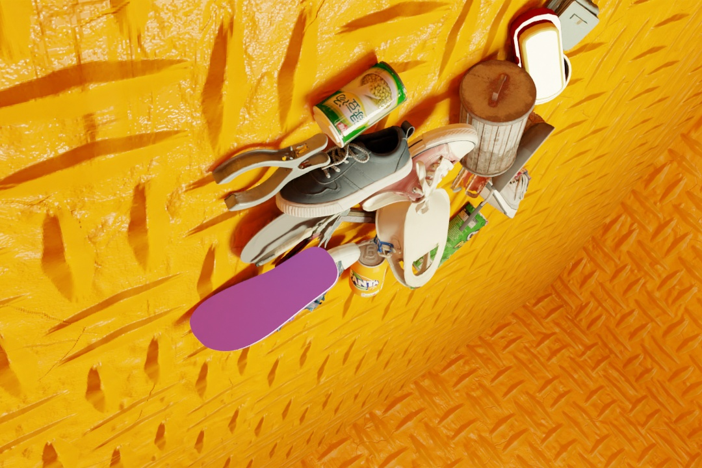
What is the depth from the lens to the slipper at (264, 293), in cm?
106.6
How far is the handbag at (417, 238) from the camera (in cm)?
120.5
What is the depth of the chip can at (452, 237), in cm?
155.3
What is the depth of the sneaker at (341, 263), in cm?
116.3
